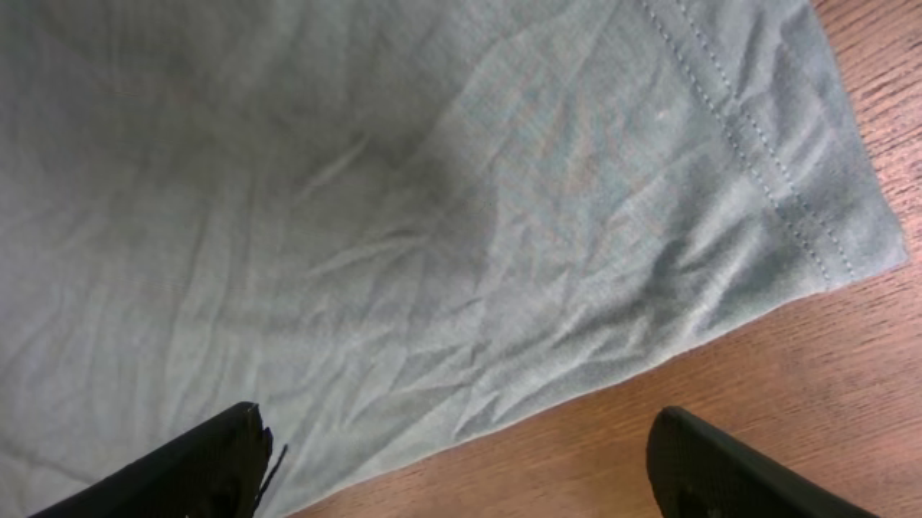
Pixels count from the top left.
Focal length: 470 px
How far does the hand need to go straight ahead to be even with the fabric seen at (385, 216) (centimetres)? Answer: 7.2 cm.
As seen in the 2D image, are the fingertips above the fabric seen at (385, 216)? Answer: No.
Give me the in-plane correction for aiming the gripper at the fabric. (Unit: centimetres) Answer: 2.4 cm left, then 2.0 cm up.
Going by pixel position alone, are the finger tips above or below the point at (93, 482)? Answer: Above.
